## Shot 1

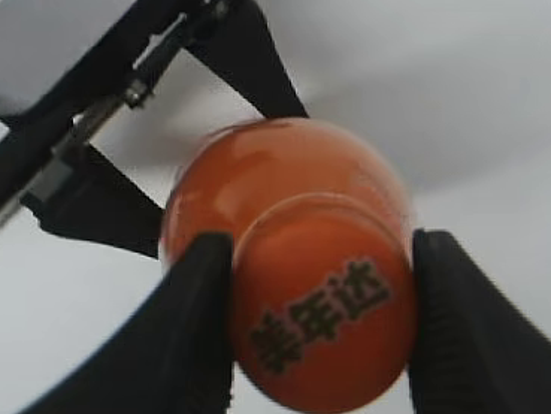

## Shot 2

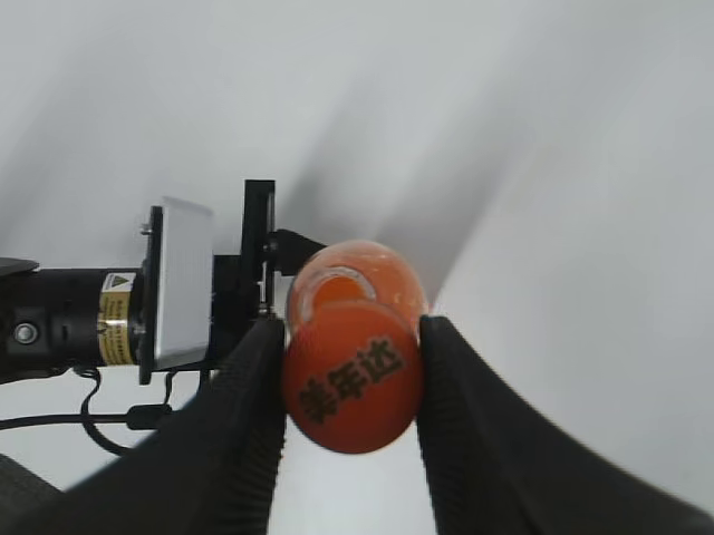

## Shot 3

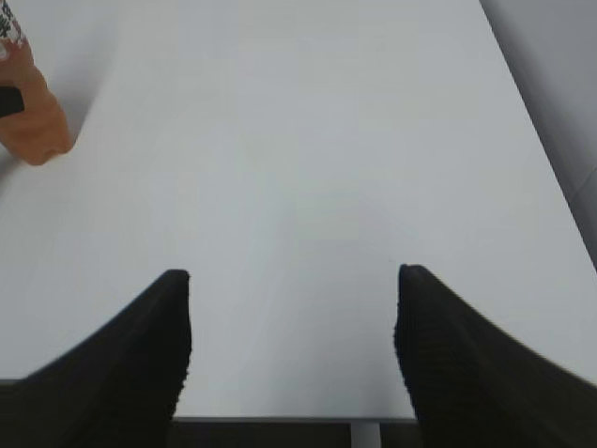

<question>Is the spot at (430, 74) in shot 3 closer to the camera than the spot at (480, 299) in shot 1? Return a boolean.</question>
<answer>False</answer>
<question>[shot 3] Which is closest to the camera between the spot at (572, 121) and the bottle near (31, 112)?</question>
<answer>bottle near (31, 112)</answer>
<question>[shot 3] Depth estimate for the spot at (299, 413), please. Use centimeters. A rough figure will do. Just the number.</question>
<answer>33</answer>
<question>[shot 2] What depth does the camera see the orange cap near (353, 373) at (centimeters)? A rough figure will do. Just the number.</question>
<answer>10</answer>
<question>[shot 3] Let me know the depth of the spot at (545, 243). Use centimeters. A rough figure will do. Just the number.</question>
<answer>41</answer>
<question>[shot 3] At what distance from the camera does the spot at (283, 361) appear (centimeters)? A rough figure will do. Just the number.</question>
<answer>35</answer>
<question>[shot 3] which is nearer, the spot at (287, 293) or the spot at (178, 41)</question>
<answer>spot at (287, 293)</answer>
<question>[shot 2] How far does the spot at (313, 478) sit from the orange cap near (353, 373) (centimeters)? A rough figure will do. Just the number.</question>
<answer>34</answer>
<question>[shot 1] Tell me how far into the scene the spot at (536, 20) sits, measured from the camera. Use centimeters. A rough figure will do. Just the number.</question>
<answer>34</answer>
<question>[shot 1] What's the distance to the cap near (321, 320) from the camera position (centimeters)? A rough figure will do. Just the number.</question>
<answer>10</answer>
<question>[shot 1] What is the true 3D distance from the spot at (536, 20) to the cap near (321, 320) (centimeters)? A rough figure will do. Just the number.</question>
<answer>29</answer>
